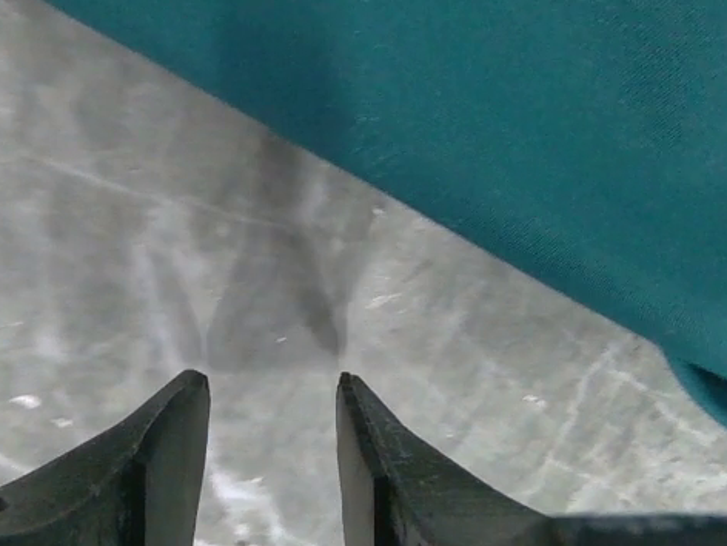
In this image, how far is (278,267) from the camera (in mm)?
140

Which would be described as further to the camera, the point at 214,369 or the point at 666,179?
the point at 214,369

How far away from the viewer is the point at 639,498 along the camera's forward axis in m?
0.202

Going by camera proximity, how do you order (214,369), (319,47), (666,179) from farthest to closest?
1. (214,369)
2. (666,179)
3. (319,47)

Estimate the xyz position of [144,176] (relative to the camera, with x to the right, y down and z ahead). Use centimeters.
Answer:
(-4.2, -1.8, 12.5)

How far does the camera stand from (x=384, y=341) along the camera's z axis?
0.510 ft

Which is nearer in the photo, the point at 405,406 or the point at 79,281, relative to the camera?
the point at 79,281

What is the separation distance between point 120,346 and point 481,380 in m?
0.087

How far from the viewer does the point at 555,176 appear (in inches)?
5.12

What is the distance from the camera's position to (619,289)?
147mm

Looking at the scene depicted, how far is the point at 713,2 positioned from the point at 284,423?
0.407 feet

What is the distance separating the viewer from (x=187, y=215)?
13.1cm

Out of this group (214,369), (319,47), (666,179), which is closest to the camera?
(319,47)

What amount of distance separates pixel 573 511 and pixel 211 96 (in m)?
0.160

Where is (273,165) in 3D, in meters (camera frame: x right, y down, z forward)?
(-0.017, -0.020, 0.127)

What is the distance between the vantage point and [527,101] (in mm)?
122

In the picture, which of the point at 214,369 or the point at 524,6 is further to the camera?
the point at 214,369

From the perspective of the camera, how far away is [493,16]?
113 millimetres

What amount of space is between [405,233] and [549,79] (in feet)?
0.130

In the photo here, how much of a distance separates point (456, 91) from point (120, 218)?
0.068 m

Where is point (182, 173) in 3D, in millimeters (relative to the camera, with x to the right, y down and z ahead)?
(-35, -19, 126)

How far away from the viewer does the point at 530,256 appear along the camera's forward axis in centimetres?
14.2

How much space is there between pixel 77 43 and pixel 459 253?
0.276 ft
